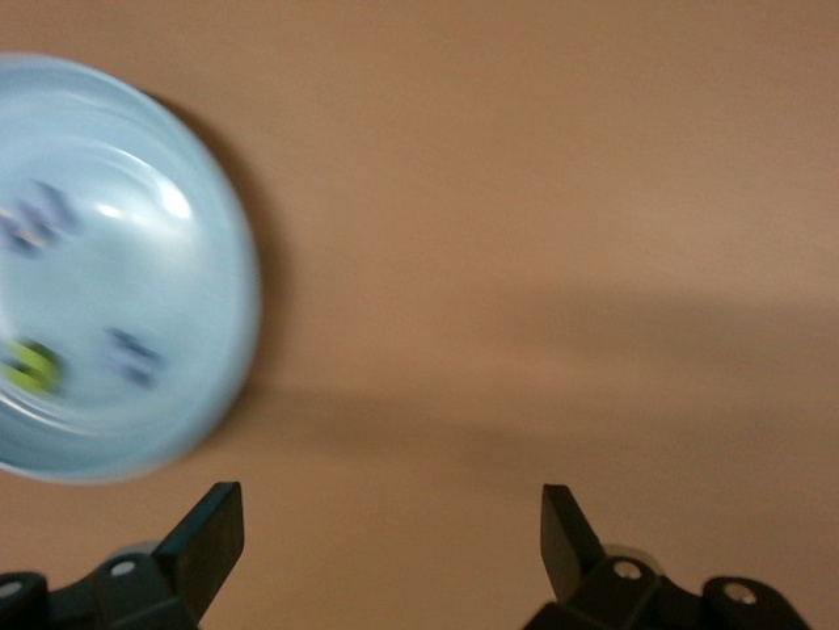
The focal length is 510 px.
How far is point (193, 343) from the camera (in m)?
0.259
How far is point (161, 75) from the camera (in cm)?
24.8
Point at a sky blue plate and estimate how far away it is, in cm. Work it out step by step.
Pixel: (146, 290)
Opposite edges: (130, 87), (130, 475)
Apparent size = 475 - 87 = 388 px
Physical size: about 18.3 cm
Depth = focal length * physical size / apparent size = 510 * 18.3 / 388 = 24.1 cm
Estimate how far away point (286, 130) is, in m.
0.248
